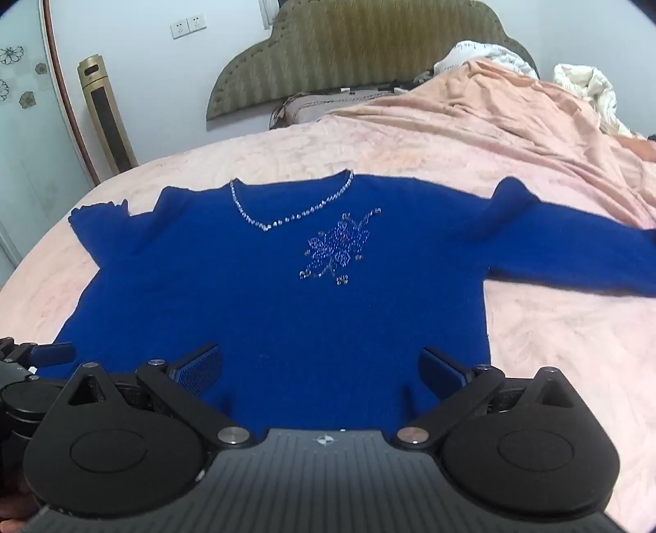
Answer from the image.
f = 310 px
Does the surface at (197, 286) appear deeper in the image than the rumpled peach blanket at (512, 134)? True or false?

False

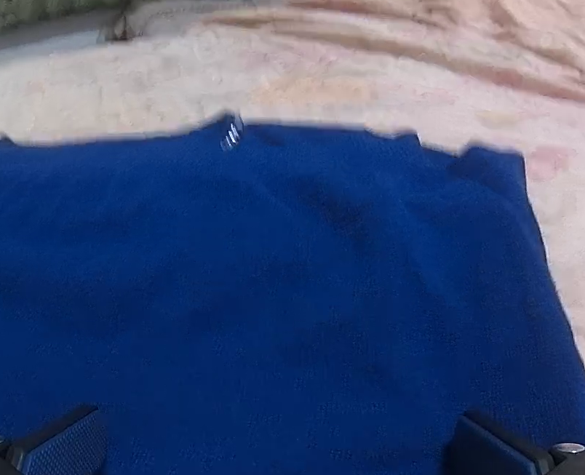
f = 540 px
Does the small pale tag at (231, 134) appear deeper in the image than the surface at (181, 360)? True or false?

True

